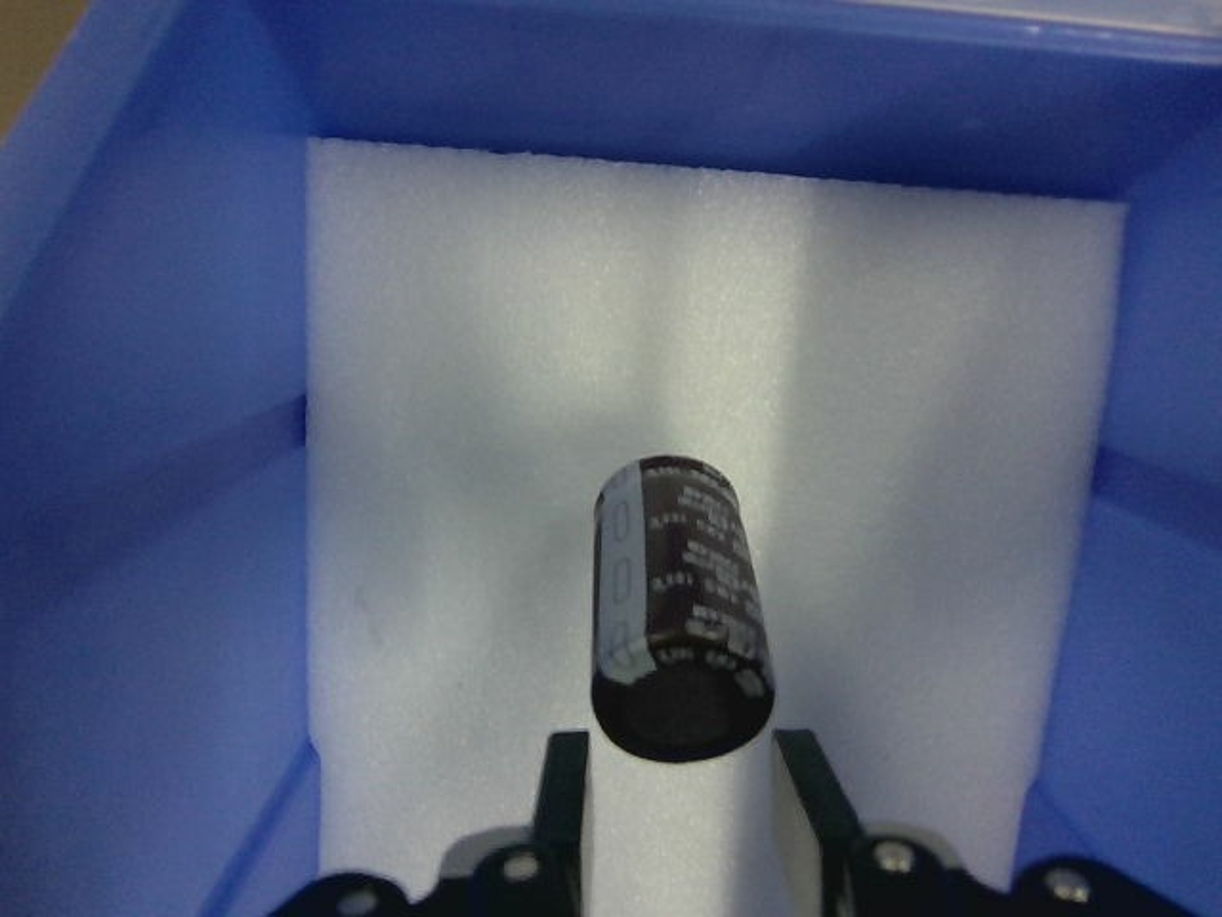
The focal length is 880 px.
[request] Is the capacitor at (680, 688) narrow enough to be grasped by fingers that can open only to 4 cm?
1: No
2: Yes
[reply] 2: Yes
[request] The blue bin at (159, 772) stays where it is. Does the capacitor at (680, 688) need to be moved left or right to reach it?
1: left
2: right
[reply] 1: left
